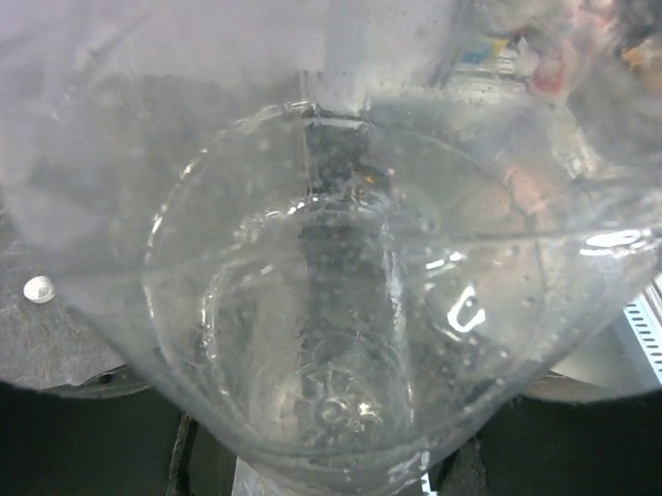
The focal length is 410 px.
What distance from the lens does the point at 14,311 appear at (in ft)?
1.485

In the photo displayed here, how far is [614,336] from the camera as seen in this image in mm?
568
